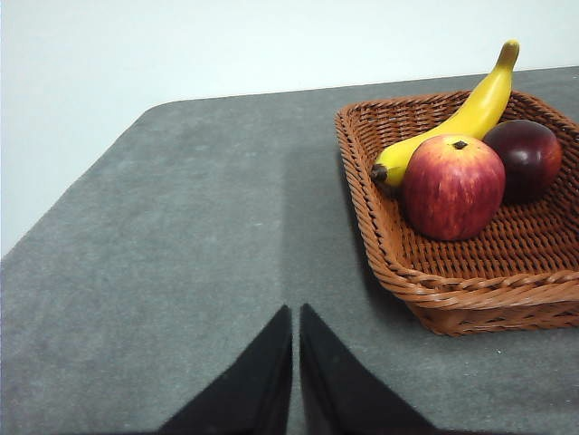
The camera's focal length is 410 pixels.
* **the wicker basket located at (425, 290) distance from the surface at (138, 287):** 220 mm
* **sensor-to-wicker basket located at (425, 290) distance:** 209 mm
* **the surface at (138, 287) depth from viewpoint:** 322 mm
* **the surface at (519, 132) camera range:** 328 mm
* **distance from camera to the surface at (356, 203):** 279 mm
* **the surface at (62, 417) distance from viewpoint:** 234 mm
